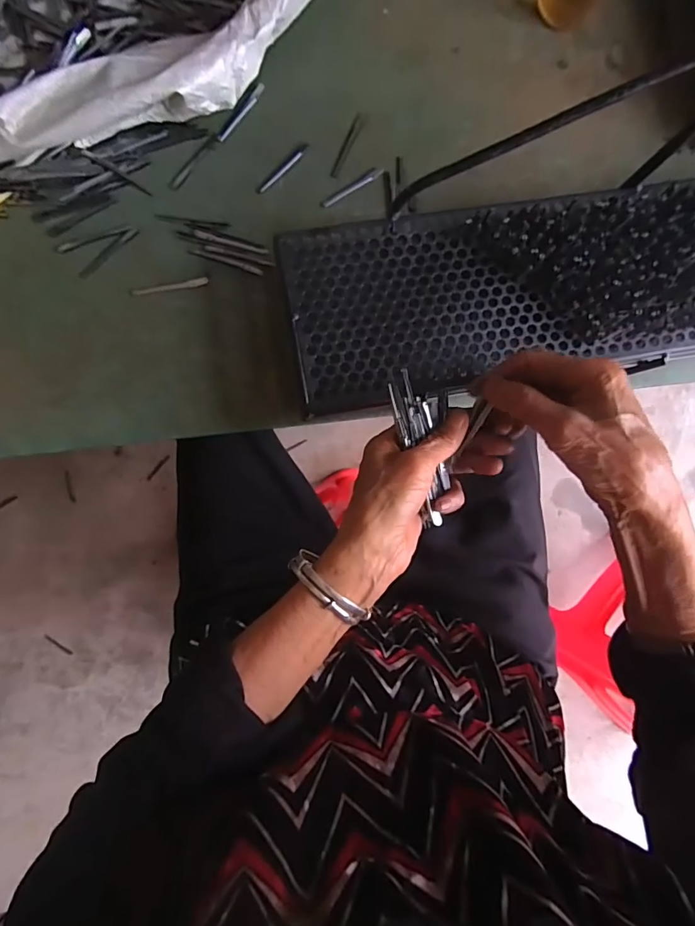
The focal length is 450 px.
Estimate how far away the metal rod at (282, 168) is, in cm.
42.1
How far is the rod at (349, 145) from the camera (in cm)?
42.5
